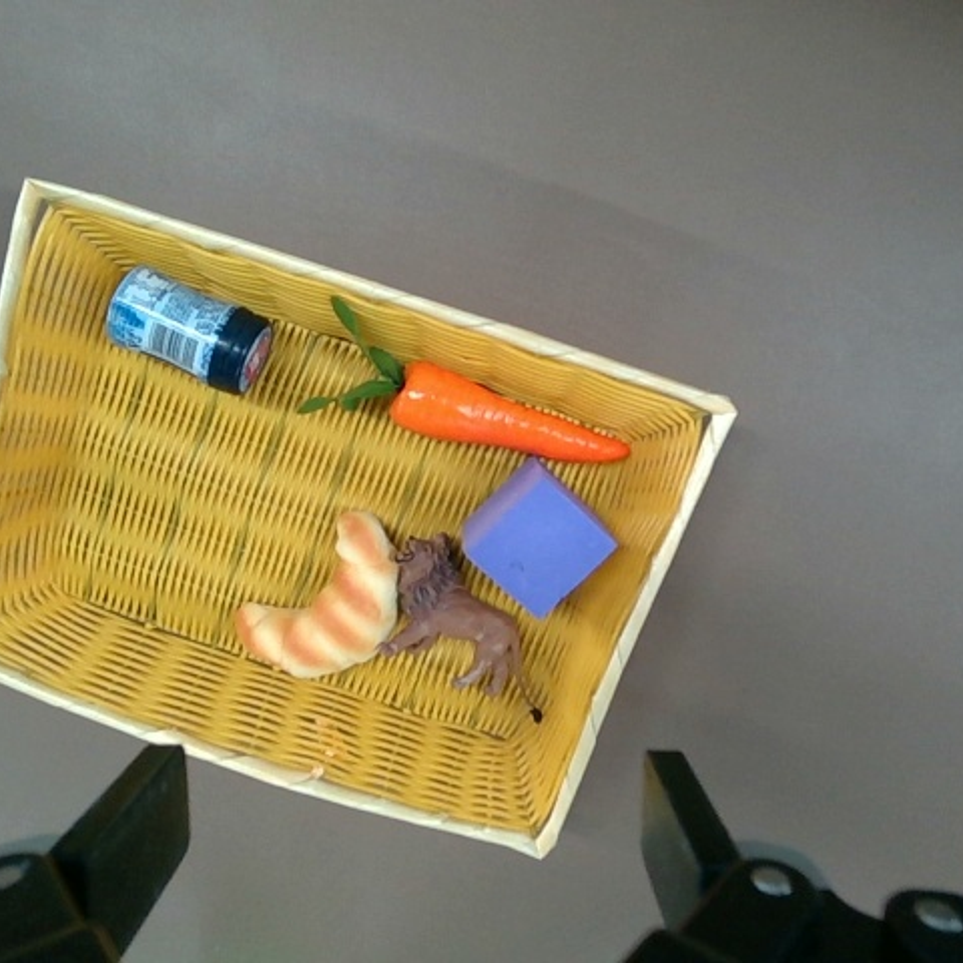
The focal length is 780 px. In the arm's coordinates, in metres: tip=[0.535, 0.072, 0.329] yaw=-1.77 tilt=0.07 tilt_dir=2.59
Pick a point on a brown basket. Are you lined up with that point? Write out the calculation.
Brown basket: at (137, 502)
Going straight down, the gripper lands at: (463, 488)
Error right in the image ≈ -0.208 m
Error up in the image ≈ -0.007 m
Image right, in the arm's axes = (cos(yaw), sin(yaw)) = (cos(-1.77), sin(-1.77)) = (-0.198, -0.980)
Image up, in the arm's axes = (-sin(yaw), cos(yaw)) = (0.980, -0.198)
Move = error right × image right + error up × image up = -0.208 × (-0.198, -0.980) + (-0.007) × (0.980, -0.198) = (0.034, 0.205) m
New position = tip + move = (0.535, 0.072) + (0.034, 0.205) = (0.569, 0.277) m
Length of the move = √(0.034² + 0.205²) = 0.208 m
Lined up (within 0.02 m)? 0.208 ≥ 0.02, so no
